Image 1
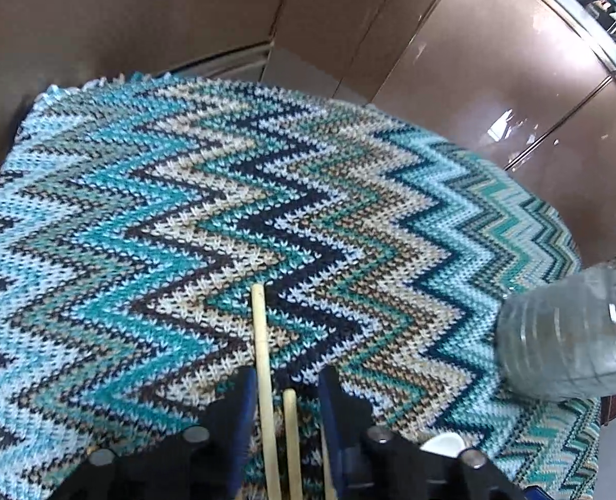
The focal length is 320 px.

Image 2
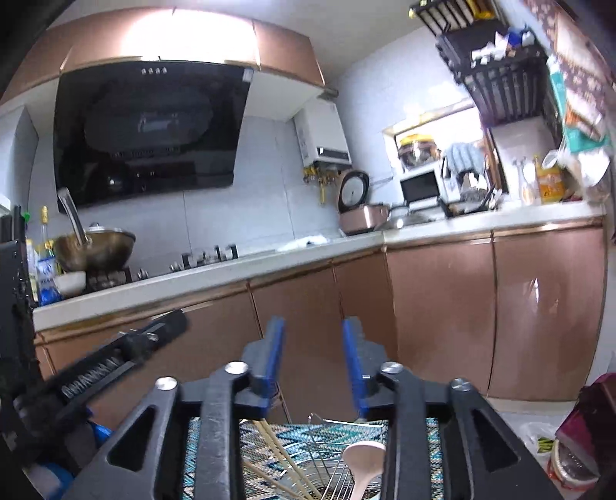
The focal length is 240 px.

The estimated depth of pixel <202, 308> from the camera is 49.7 cm.
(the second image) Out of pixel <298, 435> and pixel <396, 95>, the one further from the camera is pixel <396, 95>.
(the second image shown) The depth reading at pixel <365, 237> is 87.1 cm.
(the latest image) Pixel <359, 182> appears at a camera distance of 149.0 cm.
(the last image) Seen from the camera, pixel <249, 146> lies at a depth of 121.3 cm.
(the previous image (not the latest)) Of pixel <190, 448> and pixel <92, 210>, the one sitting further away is pixel <92, 210>.
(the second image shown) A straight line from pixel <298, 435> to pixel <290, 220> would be 115.8 cm long.
